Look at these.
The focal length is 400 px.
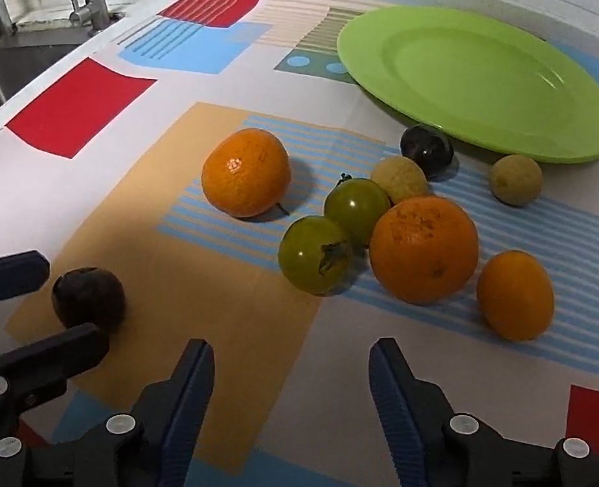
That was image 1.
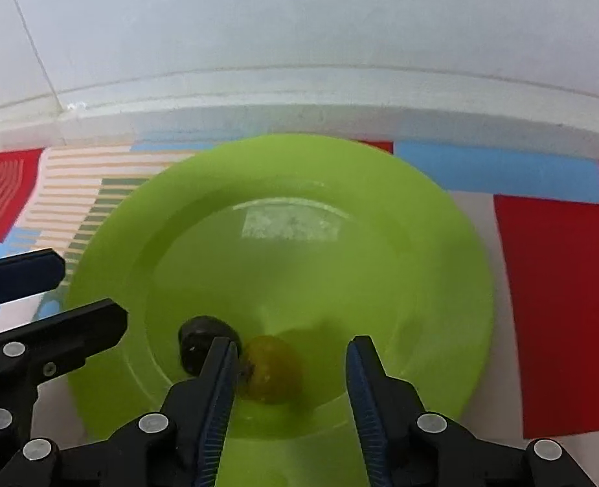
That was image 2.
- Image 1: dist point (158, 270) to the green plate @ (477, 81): 25.0 cm
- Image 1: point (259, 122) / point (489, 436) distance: 20.6 cm
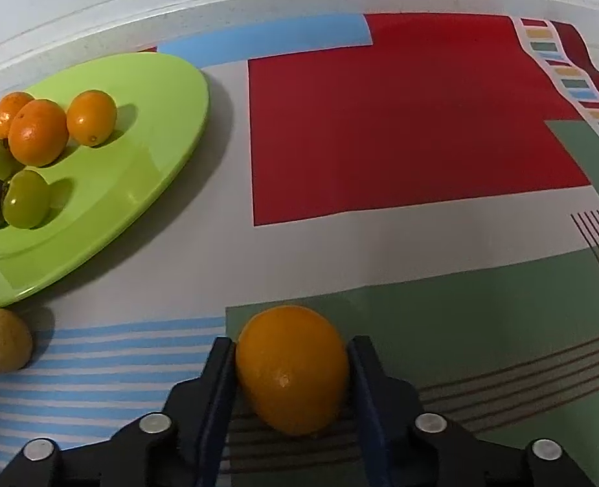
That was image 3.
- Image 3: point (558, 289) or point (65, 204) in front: point (558, 289)
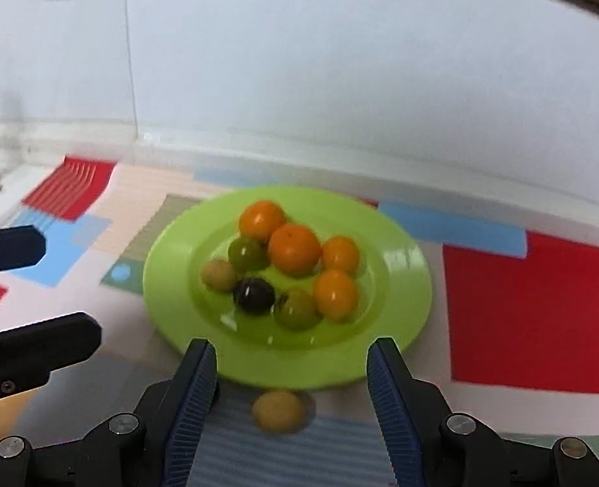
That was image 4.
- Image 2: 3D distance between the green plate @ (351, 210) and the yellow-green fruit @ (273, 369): 10.7 cm
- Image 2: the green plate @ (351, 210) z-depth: 22.4 cm
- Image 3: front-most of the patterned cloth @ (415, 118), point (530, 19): the patterned cloth @ (415, 118)
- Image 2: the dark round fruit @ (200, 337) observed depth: 15.9 cm
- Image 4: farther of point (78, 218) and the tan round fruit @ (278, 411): point (78, 218)
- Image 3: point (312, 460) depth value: 10.8 cm
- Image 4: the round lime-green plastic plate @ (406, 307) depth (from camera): 27.6 cm
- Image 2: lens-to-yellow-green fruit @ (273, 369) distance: 15.2 cm
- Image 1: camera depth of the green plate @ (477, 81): 25.6 cm
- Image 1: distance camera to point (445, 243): 13.1 cm
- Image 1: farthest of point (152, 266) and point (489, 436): point (152, 266)
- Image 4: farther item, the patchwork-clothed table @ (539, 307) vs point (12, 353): the patchwork-clothed table @ (539, 307)
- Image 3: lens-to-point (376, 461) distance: 7.6 cm
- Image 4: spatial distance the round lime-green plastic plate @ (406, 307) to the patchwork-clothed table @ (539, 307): 13.4 cm
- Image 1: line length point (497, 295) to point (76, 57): 40.7 cm
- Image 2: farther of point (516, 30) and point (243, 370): point (516, 30)
